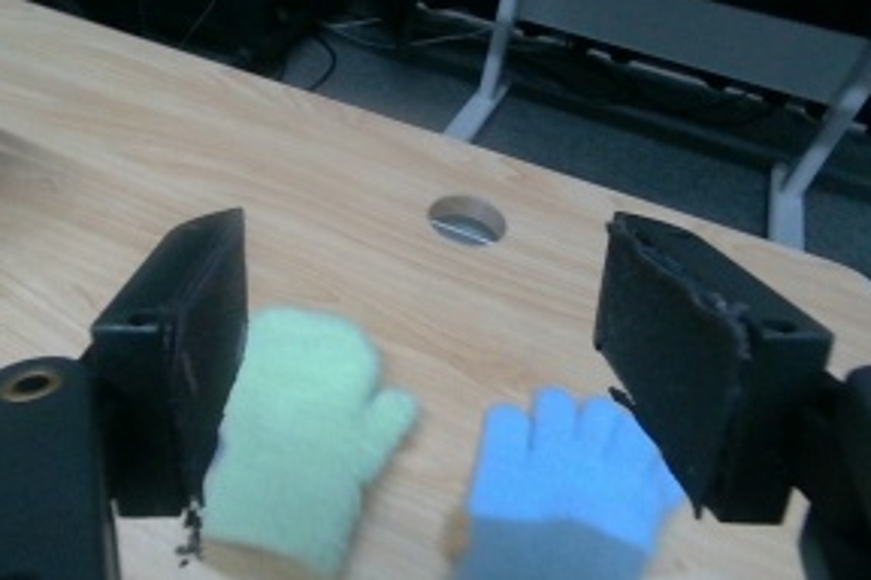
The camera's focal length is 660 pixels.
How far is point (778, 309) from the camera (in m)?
0.07
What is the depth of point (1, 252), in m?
0.35
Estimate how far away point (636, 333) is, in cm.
8.7
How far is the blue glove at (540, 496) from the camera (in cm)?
25.8
